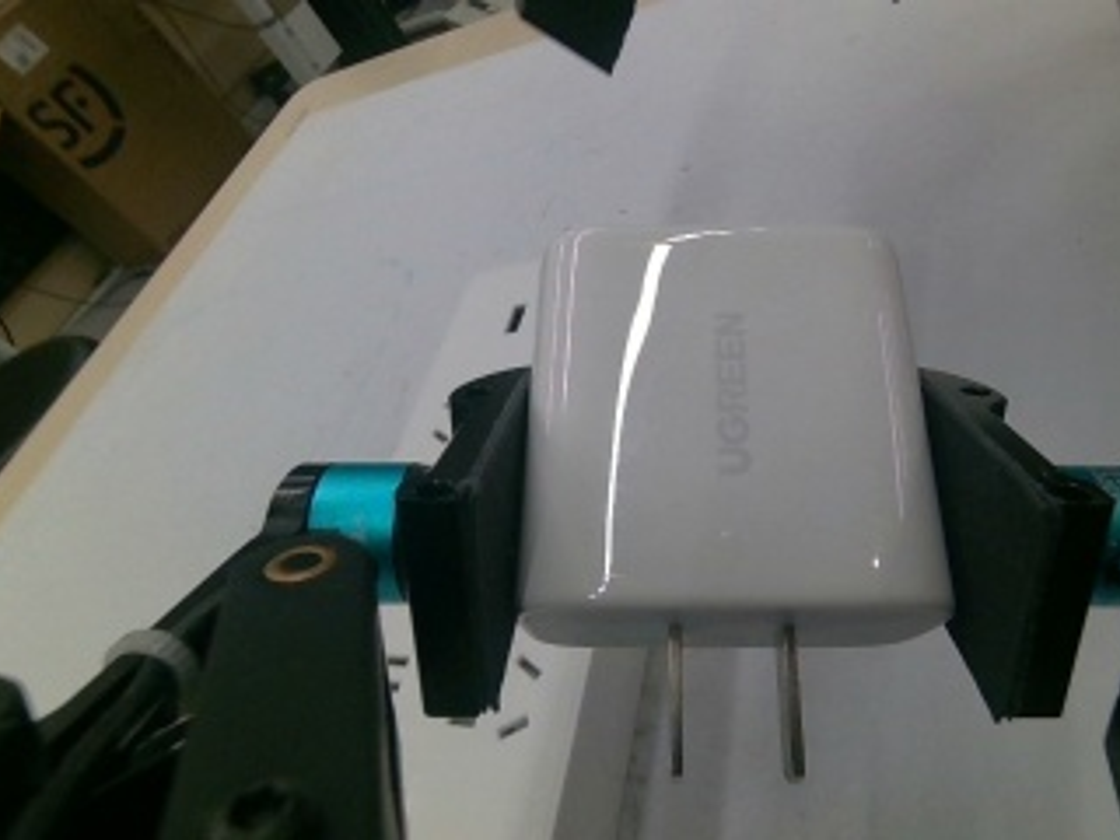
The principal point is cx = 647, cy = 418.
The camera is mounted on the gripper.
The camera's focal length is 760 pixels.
Question: If the camera's axes are x right, y down, z forward, what are the coordinates of the power strip relative to the camera, in cm?
Answer: (-2.9, 7.6, 16.0)

Question: Estimate the camera-relative 3D coordinates of the glossy white square plug-in charger. Units: cm. Axes: x right, y down, z forward.
Answer: (1.0, 1.1, 8.9)

